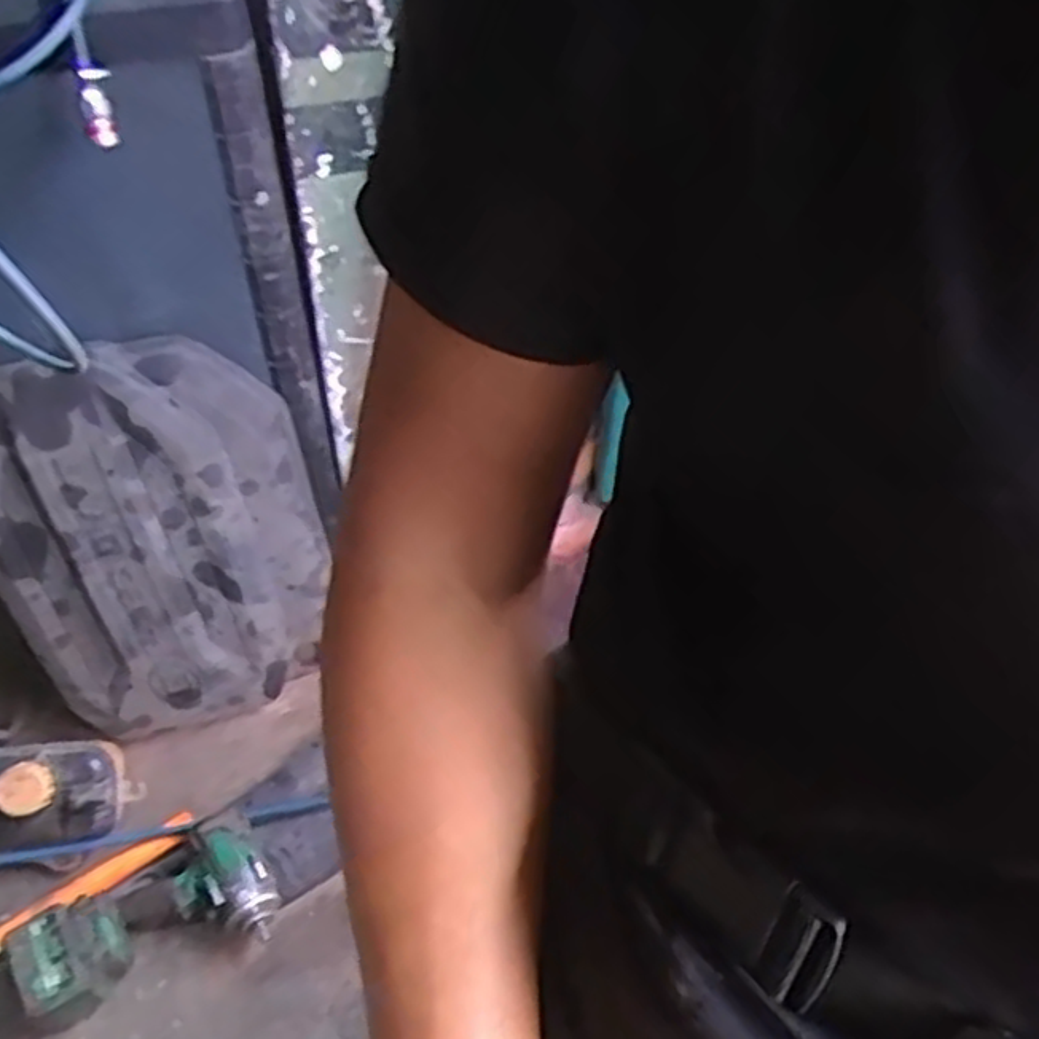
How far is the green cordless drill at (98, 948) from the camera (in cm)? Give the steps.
Endpoints: (12, 982), (266, 859)
Physical span ≈ 36.1 cm
Span in the image = √((266 − 12)² + (982 − 859)²) = 282 px
Focal length ≈ 980 px
Depth = focal length × physical span ÷ span in the image = 980 × 36.1 ÷ 282 = 125.5 cm
